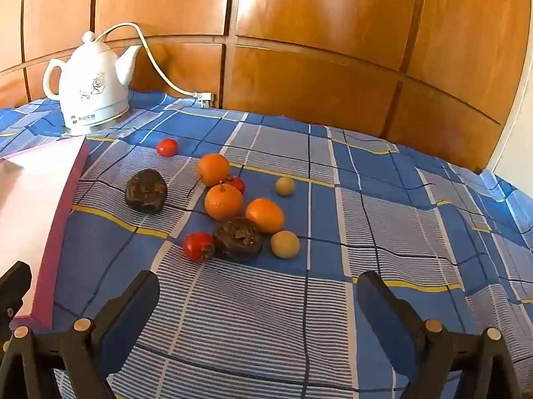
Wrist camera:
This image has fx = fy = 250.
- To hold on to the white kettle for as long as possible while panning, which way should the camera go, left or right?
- left
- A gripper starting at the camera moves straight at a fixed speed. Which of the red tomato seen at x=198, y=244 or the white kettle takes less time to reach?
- the red tomato
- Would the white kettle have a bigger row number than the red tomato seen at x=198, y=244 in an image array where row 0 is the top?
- no
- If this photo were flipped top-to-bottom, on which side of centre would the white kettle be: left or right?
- left
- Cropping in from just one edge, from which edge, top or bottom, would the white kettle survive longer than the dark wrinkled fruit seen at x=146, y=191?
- bottom
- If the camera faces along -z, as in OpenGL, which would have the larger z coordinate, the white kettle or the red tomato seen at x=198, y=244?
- the red tomato
